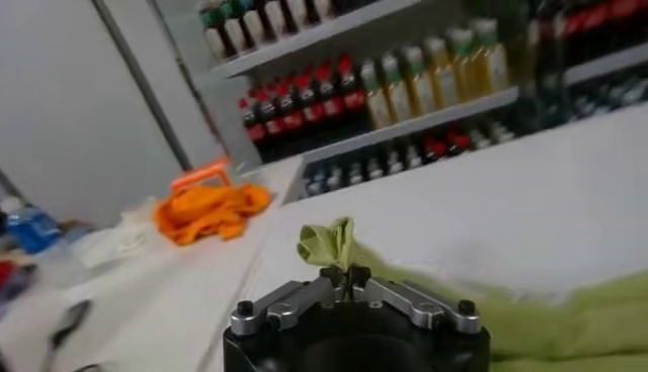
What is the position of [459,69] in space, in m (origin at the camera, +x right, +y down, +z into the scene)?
(0.406, -0.367, 0.999)

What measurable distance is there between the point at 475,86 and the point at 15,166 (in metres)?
2.460

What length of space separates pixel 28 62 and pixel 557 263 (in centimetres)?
230.9

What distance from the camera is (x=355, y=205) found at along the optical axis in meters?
0.562

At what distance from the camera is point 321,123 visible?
3.653 ft

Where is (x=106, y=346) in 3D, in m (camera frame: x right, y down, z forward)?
(-0.308, 0.220, 0.469)

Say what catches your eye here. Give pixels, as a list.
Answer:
- shirt (329, 244)

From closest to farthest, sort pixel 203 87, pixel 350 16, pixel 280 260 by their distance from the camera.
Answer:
pixel 280 260
pixel 350 16
pixel 203 87

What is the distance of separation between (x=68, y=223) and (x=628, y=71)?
2863 mm

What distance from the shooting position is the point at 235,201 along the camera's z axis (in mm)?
704

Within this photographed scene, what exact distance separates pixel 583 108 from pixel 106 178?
2275 mm

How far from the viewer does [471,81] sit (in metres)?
1.010

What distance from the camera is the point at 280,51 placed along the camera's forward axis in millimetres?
1026

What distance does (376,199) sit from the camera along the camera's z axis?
55.5 centimetres

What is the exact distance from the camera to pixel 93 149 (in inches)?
73.10

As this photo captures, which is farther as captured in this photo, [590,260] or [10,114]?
[10,114]

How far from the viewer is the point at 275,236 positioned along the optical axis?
22.57 inches

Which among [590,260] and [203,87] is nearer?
[590,260]
